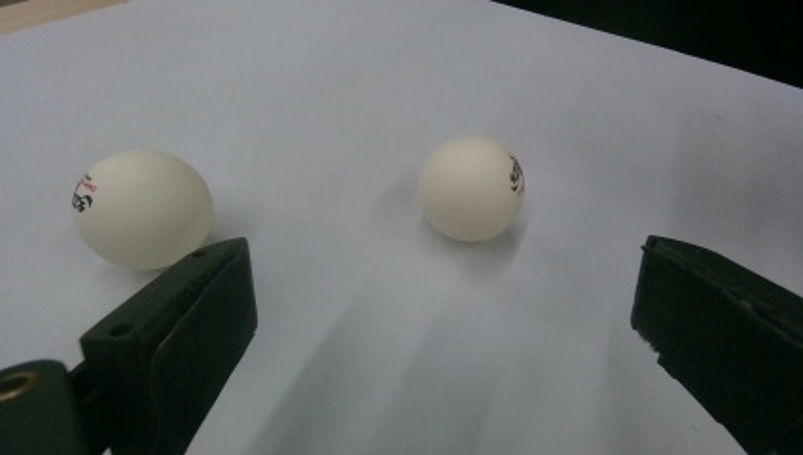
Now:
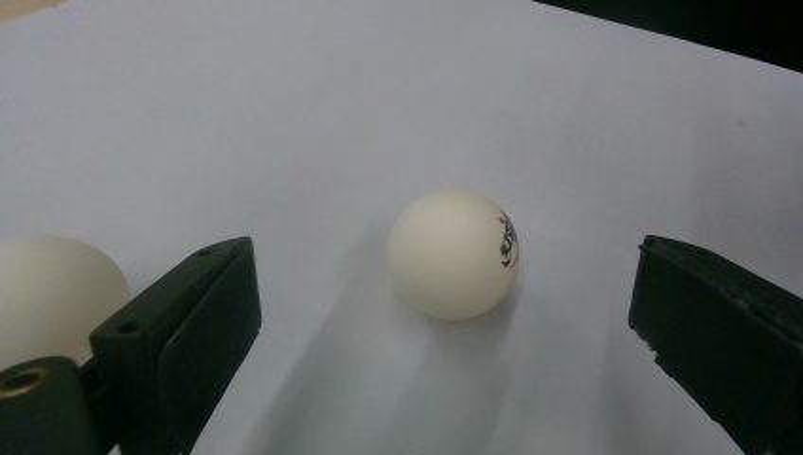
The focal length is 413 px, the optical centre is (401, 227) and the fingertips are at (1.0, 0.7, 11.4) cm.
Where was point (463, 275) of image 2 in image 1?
[479, 197]
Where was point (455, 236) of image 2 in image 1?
[474, 165]
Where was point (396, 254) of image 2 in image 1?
[426, 186]
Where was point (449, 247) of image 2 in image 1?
[469, 174]
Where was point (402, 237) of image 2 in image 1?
[431, 172]
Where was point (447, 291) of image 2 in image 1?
[467, 211]
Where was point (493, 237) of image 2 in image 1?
[504, 169]
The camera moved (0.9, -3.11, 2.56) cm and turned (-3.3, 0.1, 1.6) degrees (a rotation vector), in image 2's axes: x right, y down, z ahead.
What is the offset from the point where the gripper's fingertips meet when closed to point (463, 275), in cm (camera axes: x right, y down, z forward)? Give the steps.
Same point in image 1: (479, 197)
Lens distortion: small
Corrected for the turn = (479, 197) rotated by (3.3, -0.1, -1.6) degrees = (478, 171)
Parallax in y = 171 - 275 = -104 px
Pixels from centre = 171 - 227 = -56 px
Depth = (focal length × move down - pixels from centre × move ahead) / parallax = (413 × (-3.11) - (-56) × 2.56) / (-104) = (-1284.43 - (-143.36)) / (-104) = -1141.07 / (-104) = 11.0 cm
Right of the camera = (x - centre x) × depth / focal length = (463 - 401) × 11.0 / 413 = 1.7 cm
Down from the camera = (y - centre y) × depth / focal length = (275 - 227) × 11.0 / 413 = 1.3 cm
From the fingertips = (right, down, depth) - fingertips = (1.7, 1.3, 11.0) - (1.0, 0.7, 11.4) = (0.7, 0.6, -0.4) cm
Between the fingers? yes
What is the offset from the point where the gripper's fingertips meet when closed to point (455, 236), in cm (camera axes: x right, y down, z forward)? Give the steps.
Same point in image 1: (474, 165)
Lens distortion: small
Corrected for the turn = (474, 165) rotated by (3.3, -0.1, -1.6) degrees = (472, 138)
Parallax in y = 138 - 236 = -98 px
Pixels from centre = 138 - 227 = -89 px
Depth = (focal length × move down - pixels from centre × move ahead) / parallax = (413 × (-3.11) - (-89) × 2.56) / (-98) = (-1284.43 - (-227.84)) / (-98) = -1056.59 / (-98) = 10.8 cm
Right of the camera = (x - centre x) × depth / focal length = (455 - 401) × 10.8 / 413 = 1.4 cm
Down from the camera = (y - centre y) × depth / focal length = (236 - 227) × 10.8 / 413 = 0.2 cm
From the fingertips = (right, down, depth) - fingertips = (1.4, 0.2, 10.8) - (1.0, 0.7, 11.4) = (0.4, -0.5, -0.6) cm
Between the fingers? yes
